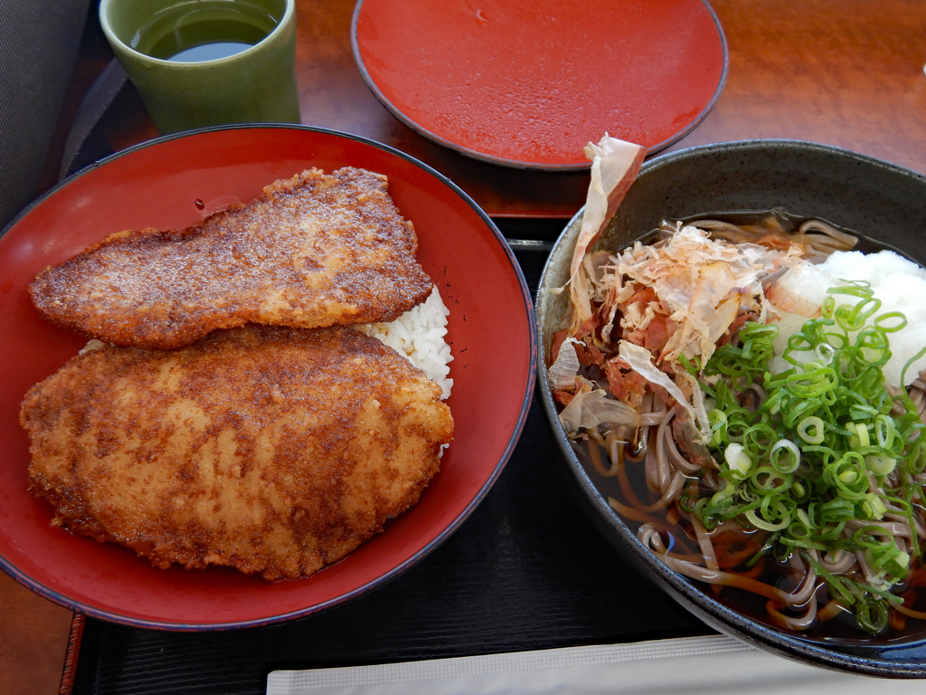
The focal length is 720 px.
**Question:** Ignore everything else; how wide is the breaded pork cutlet seen at (235, 448)?
**Answer:** Around 81 mm across.

**Question:** How far from the camera would you say the breaded pork cutlet seen at (235, 448) is?
**Answer:** That's 237 mm.

**Question:** Need to know how long the breaded pork cutlet seen at (235, 448) is before moving on.
**Answer:** Maybe 140 mm.

